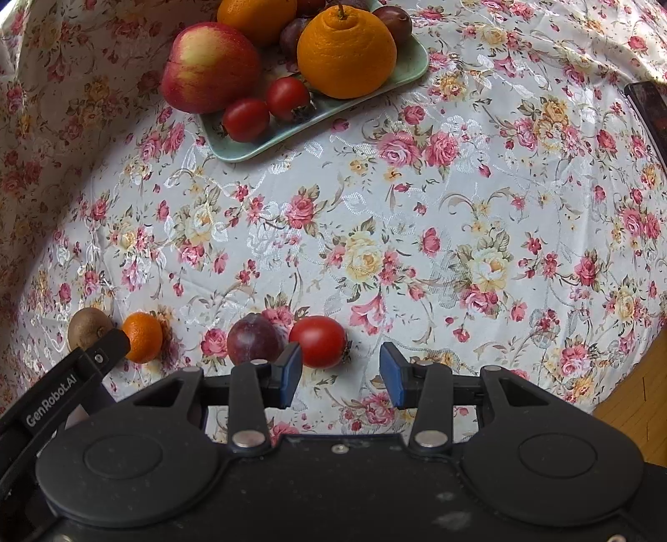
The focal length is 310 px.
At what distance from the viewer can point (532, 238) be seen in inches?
7.30

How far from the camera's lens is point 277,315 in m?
0.203

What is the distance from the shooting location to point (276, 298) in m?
0.203

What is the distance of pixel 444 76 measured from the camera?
0.193m

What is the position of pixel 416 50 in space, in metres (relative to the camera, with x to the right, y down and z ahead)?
(0.057, -0.173, 0.191)

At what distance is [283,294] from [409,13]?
0.266m

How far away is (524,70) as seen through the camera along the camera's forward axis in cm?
18.5

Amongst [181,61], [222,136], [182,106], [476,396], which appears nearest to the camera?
[476,396]

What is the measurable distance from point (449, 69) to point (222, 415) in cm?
31.6

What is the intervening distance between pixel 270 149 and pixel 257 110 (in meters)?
0.033

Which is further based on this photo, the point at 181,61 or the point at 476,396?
the point at 181,61

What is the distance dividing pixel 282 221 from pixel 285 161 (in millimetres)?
44

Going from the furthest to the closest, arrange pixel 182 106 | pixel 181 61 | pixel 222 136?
pixel 222 136 > pixel 182 106 > pixel 181 61

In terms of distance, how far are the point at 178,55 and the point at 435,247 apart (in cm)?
21.3

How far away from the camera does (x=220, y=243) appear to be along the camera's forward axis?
20.9 cm

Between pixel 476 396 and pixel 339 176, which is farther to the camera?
pixel 339 176

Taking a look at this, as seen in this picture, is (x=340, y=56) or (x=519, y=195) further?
(x=519, y=195)

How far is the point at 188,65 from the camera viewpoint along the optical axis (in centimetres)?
14.6

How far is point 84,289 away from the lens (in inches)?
8.85

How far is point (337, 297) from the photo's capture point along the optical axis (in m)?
0.199

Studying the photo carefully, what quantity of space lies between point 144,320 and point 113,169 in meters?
0.158

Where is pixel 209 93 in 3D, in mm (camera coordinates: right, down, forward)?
(-88, -119, 167)

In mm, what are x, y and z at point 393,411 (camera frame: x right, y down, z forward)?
(34, 93, 193)
